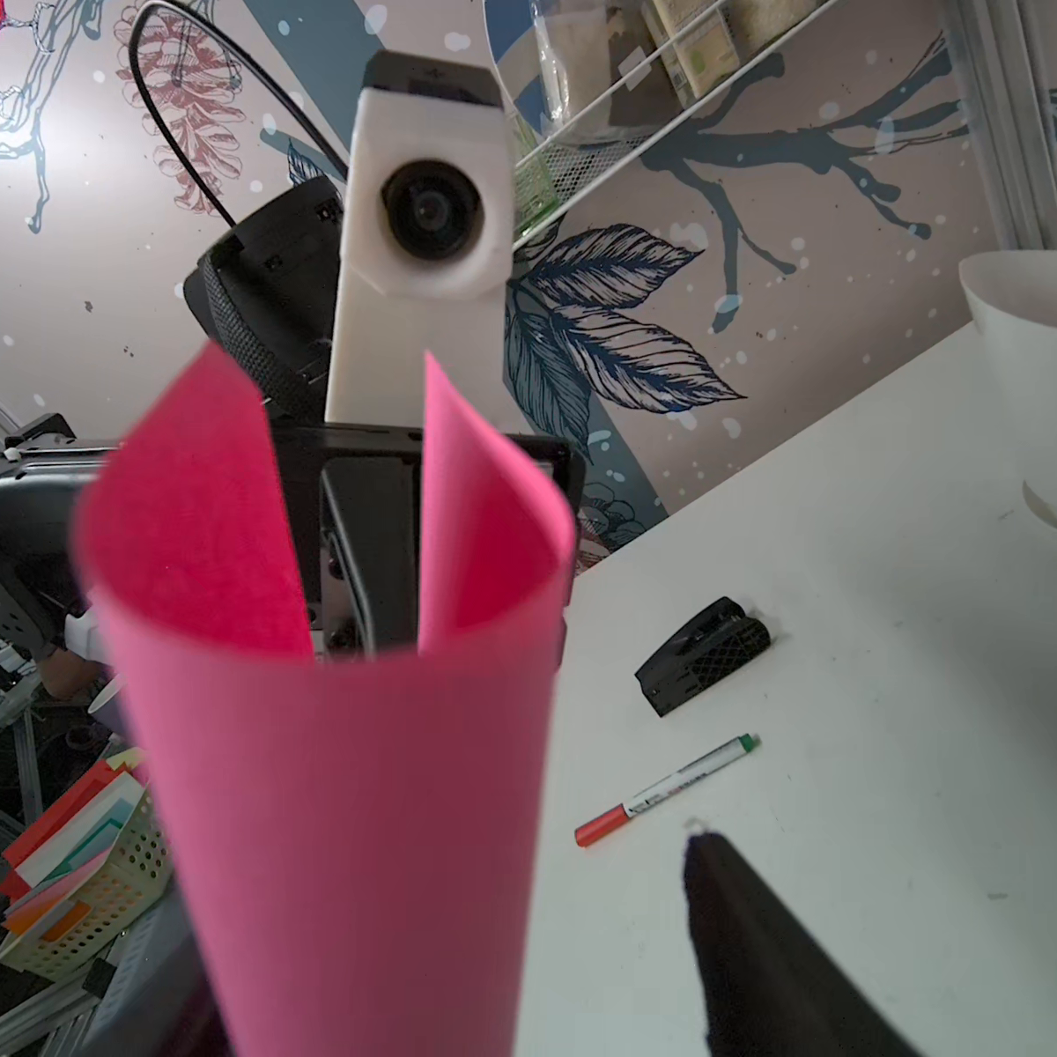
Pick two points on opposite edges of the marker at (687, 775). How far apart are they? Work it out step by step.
True span ≈ 14.4 cm
Endpoints: (576, 840), (754, 737)
Apparent span = √((754 − 576)² + (840 − 737)²) = 206 px
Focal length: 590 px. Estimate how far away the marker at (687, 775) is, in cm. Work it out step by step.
Depth = focal length × true span / apparent span = 590 × 14.4 / 206 = 41.2 cm
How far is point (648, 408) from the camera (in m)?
0.713
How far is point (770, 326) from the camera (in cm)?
68.0
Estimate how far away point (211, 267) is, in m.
0.209
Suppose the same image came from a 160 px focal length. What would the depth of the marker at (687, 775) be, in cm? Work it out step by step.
Depth = focal length × true span / apparent span = 160 × 14.4 / 206 = 11.2 cm
